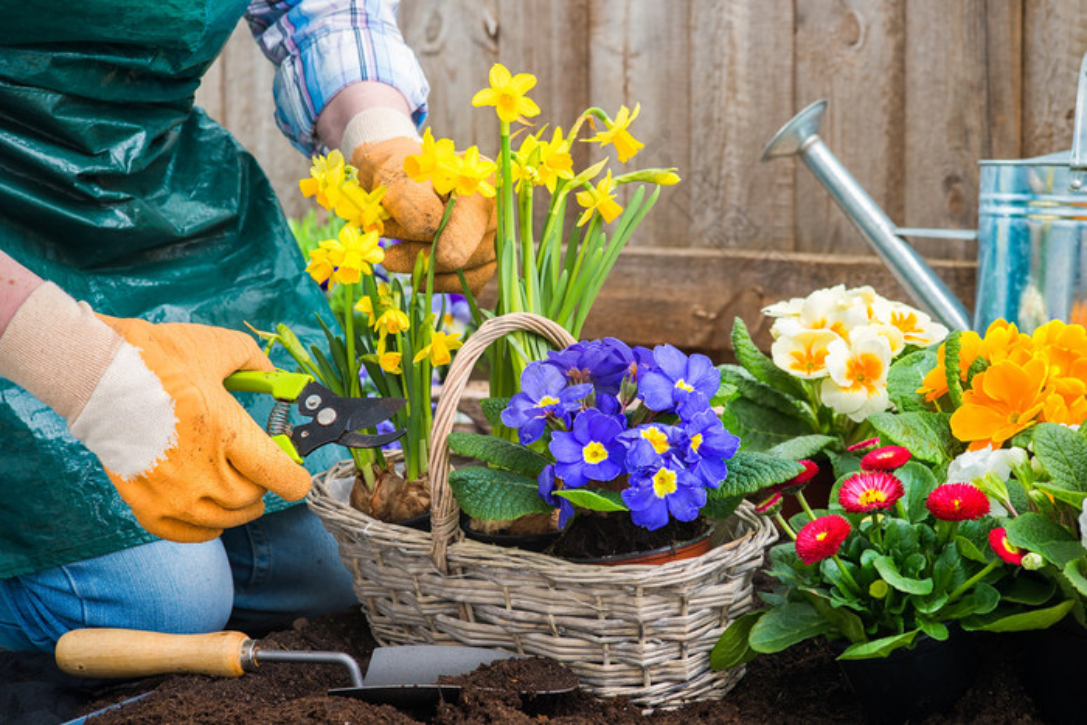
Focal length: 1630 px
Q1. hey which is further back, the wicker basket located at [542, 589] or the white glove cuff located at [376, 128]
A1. white glove cuff

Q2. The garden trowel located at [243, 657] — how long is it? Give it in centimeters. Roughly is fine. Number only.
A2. 32

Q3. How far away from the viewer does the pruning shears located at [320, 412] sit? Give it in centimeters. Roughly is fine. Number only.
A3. 95

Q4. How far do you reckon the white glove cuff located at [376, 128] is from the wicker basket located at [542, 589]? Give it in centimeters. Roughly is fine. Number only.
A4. 37

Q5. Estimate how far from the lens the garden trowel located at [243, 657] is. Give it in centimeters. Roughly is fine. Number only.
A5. 101

